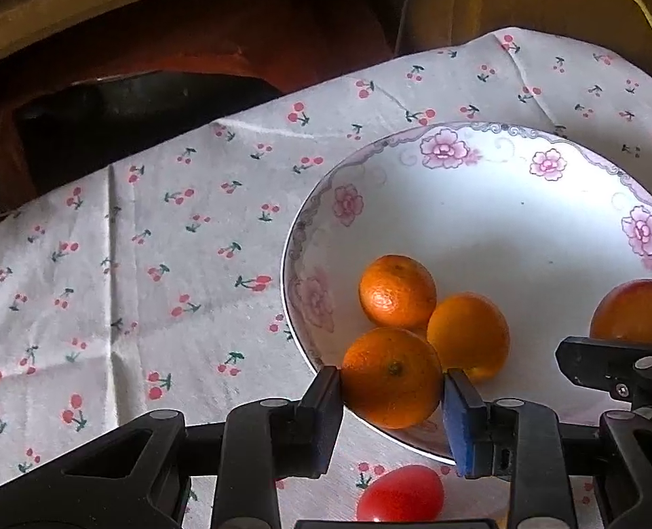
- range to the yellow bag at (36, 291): not in the image
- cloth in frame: yes
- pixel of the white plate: (487, 212)
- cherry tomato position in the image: (399, 493)
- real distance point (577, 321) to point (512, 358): 3.7 centimetres
